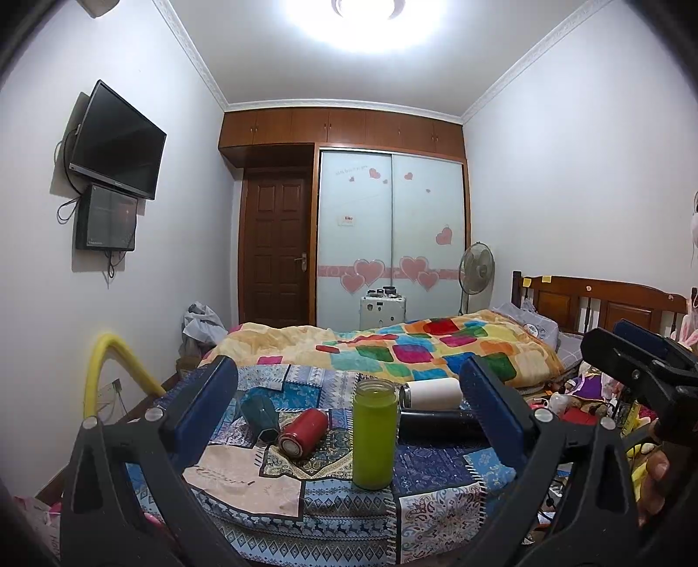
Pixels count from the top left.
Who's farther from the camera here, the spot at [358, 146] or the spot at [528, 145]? the spot at [358, 146]
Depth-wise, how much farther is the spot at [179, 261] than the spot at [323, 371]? approximately 0.9 m
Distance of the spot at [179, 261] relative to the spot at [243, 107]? approximately 1.7 m
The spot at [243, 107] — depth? approximately 2.2 m
